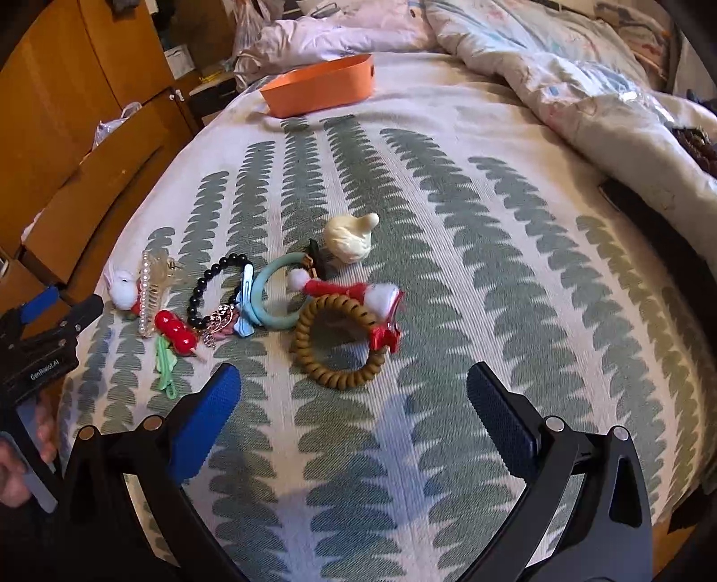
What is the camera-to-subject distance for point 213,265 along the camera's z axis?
230mm

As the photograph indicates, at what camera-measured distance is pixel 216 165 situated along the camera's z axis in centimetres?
34.4

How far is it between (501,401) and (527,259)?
0.13m

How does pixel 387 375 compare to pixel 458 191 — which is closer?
pixel 387 375

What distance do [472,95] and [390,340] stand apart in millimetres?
446

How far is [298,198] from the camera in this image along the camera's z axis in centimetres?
25.6

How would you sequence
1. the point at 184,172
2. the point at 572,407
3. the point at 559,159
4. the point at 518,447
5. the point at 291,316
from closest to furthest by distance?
the point at 518,447 → the point at 572,407 → the point at 291,316 → the point at 559,159 → the point at 184,172

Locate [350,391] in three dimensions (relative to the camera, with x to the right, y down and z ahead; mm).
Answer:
(-2, 59, 150)

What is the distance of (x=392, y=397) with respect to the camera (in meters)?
0.14

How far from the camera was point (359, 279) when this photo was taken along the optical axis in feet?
0.60

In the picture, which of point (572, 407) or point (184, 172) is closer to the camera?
point (572, 407)

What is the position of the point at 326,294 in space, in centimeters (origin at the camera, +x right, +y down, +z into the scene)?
(-1.5, 0.4, 15.2)

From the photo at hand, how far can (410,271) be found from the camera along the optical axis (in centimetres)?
17.4

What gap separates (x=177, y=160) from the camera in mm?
426

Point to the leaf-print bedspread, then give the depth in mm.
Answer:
[449,233], 184 mm

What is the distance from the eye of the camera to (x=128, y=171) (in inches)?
28.71

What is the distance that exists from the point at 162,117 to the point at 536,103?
1625 millimetres

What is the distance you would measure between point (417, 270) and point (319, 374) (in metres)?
0.09

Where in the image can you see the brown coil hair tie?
[338, 340]
